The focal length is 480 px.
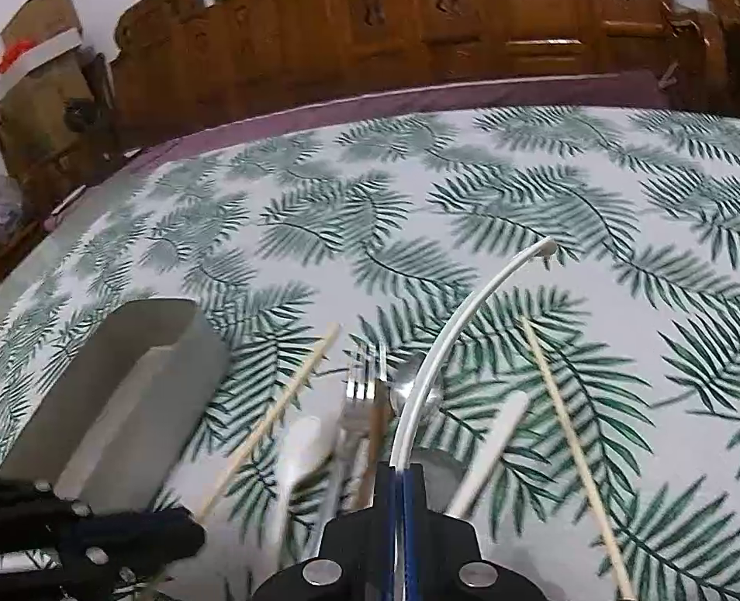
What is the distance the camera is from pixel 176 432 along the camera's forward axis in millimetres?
299

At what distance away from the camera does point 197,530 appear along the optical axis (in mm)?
169

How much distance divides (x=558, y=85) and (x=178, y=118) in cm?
143.9

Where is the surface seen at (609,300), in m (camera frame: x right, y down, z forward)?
(0.162, -0.003, 0.297)

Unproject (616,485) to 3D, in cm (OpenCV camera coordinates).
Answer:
(12.1, 8.8, 20.0)

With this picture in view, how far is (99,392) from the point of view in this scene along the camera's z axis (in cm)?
36.0

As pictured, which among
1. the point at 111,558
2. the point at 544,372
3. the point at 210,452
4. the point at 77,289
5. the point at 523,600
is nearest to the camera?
the point at 523,600

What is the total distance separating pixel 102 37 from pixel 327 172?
1.97 meters

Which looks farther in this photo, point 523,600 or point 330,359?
point 330,359

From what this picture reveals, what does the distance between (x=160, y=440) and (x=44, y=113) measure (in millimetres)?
2069

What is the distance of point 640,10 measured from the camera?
2.956 ft

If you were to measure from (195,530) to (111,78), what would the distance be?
7.486 feet

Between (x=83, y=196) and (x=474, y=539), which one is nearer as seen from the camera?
(x=474, y=539)

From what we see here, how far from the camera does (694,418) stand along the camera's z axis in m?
0.21

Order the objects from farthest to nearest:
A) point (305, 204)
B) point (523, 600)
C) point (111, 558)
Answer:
point (305, 204)
point (111, 558)
point (523, 600)

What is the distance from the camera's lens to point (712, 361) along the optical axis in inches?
9.12

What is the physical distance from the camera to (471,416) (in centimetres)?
25.9

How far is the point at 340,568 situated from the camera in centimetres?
7.6

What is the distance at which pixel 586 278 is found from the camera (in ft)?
1.05

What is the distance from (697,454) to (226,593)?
10.29 inches

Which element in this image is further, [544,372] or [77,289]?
[77,289]

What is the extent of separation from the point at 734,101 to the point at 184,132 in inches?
71.98

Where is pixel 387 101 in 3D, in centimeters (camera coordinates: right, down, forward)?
(4.0, -53.4, 120.5)
